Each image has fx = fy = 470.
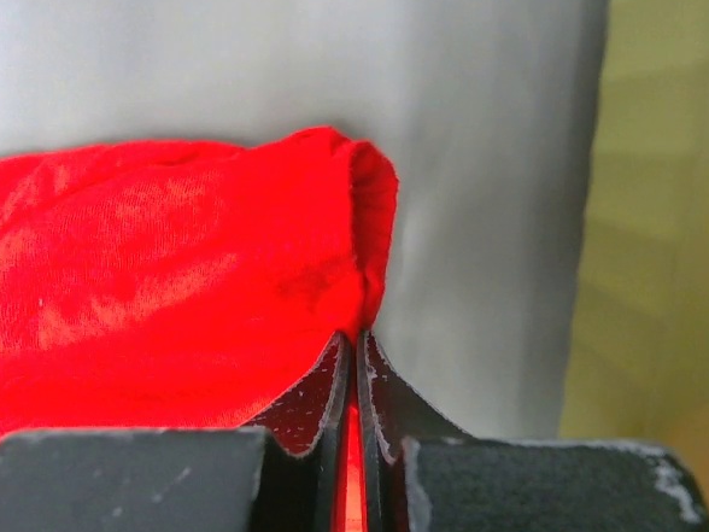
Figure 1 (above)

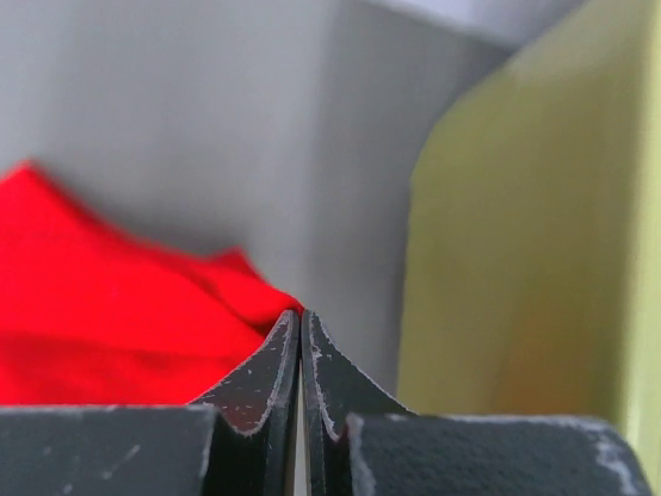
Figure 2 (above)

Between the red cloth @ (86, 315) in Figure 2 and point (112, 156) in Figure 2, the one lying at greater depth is point (112, 156) in Figure 2.
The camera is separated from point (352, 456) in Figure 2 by 1.3 in.
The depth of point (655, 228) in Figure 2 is 3.8 in.
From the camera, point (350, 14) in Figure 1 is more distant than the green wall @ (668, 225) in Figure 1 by 1.3 in.
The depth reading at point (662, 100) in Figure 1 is 3.7 in.
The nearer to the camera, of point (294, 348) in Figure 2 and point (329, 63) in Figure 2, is point (294, 348) in Figure 2.
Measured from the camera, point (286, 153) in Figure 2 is 9.3 in away.
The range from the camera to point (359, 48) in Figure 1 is 5.1 in.
